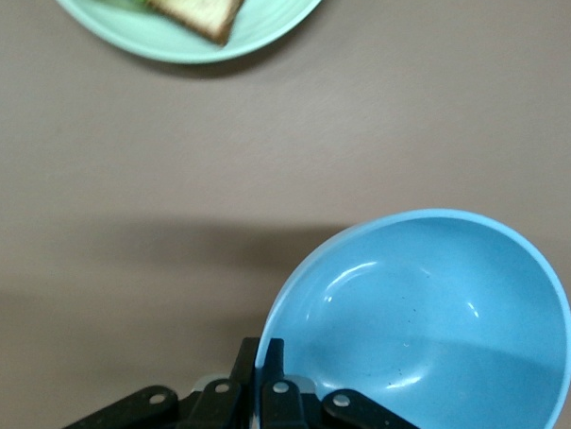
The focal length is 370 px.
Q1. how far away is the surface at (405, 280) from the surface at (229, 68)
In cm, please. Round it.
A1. They're about 17 centimetres apart.

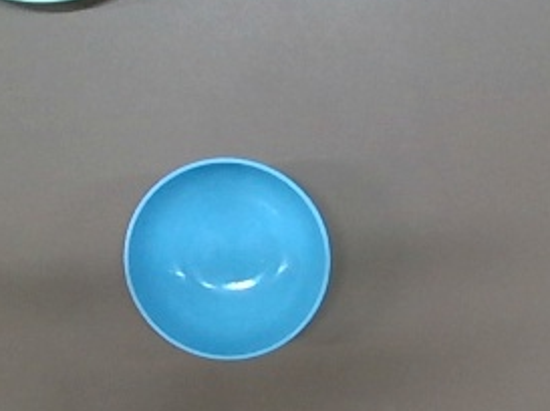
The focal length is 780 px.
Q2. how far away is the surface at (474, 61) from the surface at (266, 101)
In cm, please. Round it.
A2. They're about 14 centimetres apart.

